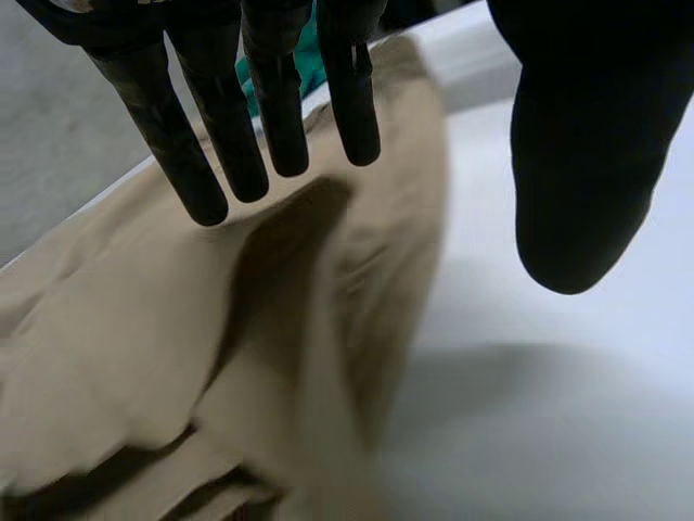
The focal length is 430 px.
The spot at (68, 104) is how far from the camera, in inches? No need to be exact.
28
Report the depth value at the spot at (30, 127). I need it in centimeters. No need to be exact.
66
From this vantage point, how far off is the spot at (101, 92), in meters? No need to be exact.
0.75
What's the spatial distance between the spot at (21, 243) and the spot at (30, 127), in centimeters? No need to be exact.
18
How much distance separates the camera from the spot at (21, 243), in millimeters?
636
